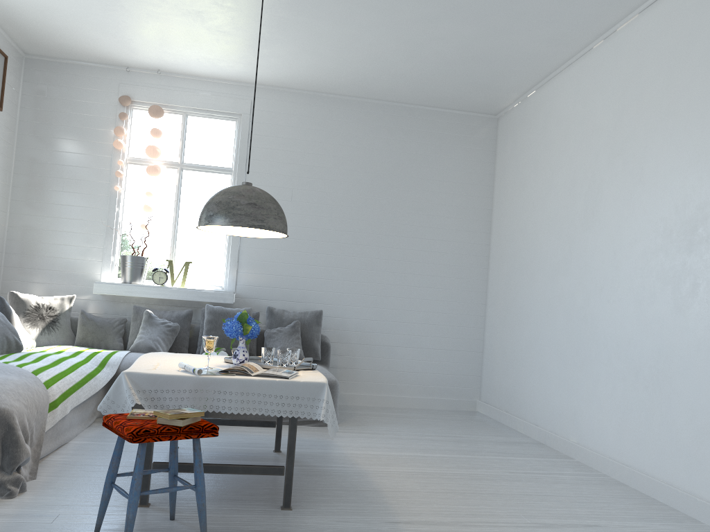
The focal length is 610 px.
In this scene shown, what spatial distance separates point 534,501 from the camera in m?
3.92

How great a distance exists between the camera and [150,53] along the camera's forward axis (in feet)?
21.4

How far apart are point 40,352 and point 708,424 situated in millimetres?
5154

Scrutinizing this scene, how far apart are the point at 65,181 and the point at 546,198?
17.1 ft

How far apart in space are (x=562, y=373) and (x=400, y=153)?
3328 mm

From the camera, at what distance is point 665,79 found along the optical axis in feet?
14.7

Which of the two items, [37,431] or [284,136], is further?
[284,136]

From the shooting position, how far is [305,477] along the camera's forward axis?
4.08m

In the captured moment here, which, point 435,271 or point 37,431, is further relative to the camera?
point 435,271

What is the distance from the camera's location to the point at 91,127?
6924mm

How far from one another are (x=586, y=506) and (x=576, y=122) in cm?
348

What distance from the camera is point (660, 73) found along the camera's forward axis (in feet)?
15.0

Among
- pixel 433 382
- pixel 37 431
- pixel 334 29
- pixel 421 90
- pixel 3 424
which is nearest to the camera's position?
pixel 3 424

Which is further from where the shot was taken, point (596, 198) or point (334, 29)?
point (334, 29)

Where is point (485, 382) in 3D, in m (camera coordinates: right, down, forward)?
(1.57, 1.28, 7.42)

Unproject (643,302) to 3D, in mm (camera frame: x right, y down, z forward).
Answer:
(2131, 186, 4537)

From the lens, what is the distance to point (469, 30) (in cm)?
545

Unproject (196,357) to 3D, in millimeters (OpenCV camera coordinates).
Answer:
(-1131, 571, 4387)

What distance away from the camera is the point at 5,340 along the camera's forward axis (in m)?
5.07

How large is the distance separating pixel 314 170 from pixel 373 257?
1.25 meters

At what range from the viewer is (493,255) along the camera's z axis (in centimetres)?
749

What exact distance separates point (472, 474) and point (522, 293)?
2.63 m

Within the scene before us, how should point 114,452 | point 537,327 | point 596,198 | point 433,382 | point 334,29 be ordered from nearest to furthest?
point 114,452 < point 596,198 < point 334,29 < point 537,327 < point 433,382
